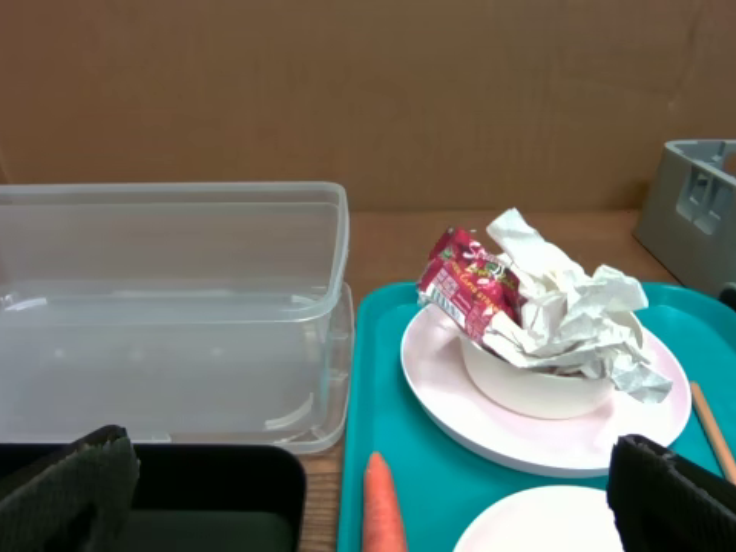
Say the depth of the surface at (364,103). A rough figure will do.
22 inches
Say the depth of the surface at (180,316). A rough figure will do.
10 inches
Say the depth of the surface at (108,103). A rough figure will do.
22 inches
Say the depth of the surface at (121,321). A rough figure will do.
10 inches
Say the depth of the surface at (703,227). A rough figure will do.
17 inches
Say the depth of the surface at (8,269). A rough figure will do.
17 inches
